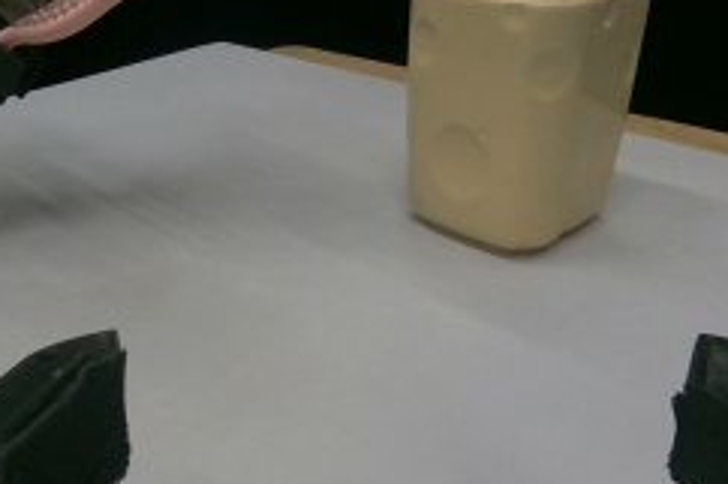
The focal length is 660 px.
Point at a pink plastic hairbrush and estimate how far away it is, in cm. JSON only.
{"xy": [49, 1], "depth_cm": 27.4}
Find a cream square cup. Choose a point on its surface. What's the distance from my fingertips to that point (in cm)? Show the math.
Where the fingertips would meet: at (384, 368), depth ≈ 11.2 cm
Cream square cup: at (527, 37), depth ≈ 24.4 cm
Forward = object depth − fingertip depth = 24.4 − 11.2 = 13.2 cm
Right of the fingertips ≈ 6.4 cm
Down from the fingertips ≈ -11.6 cm
Total distance = √(forward² + right² + down²) = √(13.2² + 6.4² + (-11.6)²) = 18.7 cm
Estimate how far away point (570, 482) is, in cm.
19.7
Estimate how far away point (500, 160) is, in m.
0.276
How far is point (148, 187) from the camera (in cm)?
39.0
